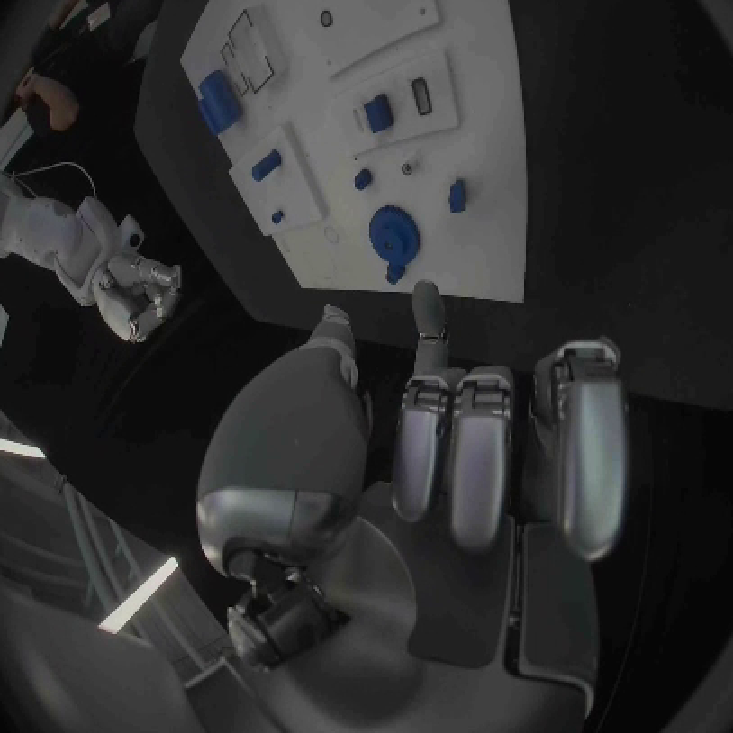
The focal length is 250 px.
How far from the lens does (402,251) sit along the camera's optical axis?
0.259m

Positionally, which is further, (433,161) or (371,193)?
(371,193)

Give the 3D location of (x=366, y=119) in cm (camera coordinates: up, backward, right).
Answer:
(17.7, -17.7, -0.3)

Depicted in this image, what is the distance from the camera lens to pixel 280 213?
1.021ft

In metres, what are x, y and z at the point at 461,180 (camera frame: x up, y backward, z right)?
(0.130, -0.180, 0.082)

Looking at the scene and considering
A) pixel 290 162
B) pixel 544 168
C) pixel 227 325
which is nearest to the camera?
pixel 544 168

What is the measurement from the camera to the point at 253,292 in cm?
62.5

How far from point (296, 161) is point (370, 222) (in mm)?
107

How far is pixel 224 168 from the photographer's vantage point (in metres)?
0.329

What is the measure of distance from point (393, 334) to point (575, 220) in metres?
0.313

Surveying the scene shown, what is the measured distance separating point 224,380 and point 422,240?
103.4 centimetres

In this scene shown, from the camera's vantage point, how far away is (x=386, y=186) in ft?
0.755

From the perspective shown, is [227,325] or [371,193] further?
[227,325]

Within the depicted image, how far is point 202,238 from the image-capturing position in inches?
21.92

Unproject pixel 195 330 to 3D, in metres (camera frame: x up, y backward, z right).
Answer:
(0.120, -0.986, -0.796)

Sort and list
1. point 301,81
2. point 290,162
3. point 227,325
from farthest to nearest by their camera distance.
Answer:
1. point 227,325
2. point 290,162
3. point 301,81

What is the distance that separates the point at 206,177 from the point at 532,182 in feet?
1.738

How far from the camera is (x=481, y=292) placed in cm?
26.2

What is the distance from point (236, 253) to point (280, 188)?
30.3 cm

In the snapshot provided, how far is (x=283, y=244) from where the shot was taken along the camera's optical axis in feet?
1.288

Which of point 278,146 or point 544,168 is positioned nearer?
point 544,168

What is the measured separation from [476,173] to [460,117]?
0.139ft

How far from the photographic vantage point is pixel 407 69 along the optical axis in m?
0.130
